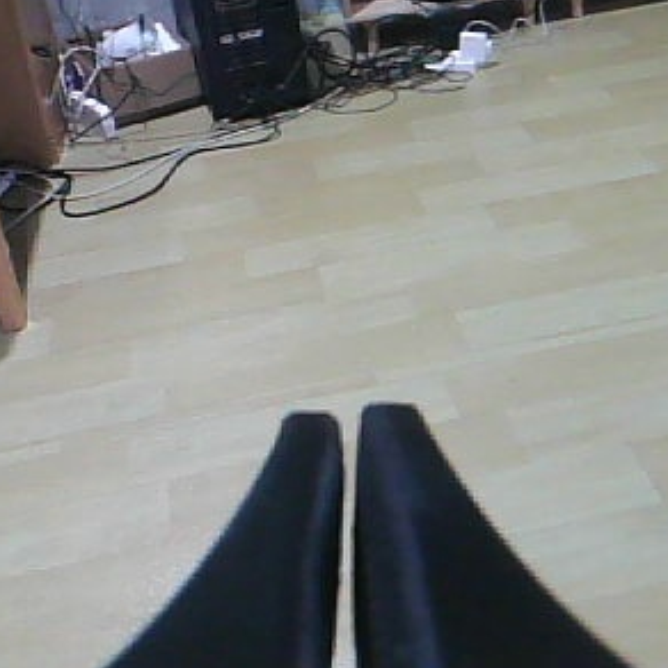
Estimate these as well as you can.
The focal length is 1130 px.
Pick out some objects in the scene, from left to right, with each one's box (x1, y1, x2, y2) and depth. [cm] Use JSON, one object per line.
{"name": "white power adapter", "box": [66, 92, 117, 142], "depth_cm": 283.5}
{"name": "white power adapter", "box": [458, 30, 494, 69], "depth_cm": 294.3}

